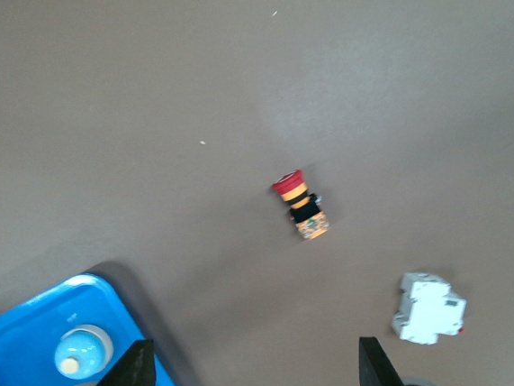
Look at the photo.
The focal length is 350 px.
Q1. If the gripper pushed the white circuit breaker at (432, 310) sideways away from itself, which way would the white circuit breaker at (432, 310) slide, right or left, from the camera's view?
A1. Right.

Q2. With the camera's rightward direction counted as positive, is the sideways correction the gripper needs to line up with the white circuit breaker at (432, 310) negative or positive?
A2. Positive.

